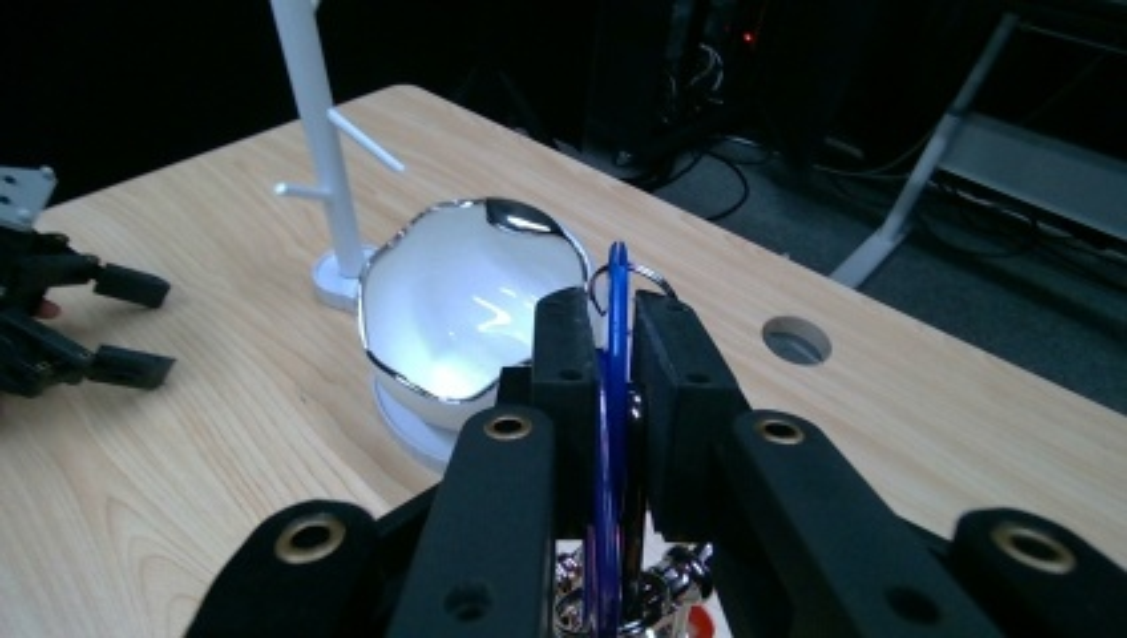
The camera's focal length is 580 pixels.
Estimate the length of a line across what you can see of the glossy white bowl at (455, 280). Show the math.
Real size ≈ 12.3 cm
Opposite edges: (383, 390), (531, 208)
Size in pixels = √((531 - 383)² + (390 - 208)²) = 235 px
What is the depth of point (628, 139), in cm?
174.9
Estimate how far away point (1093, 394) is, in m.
1.292
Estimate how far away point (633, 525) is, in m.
0.093
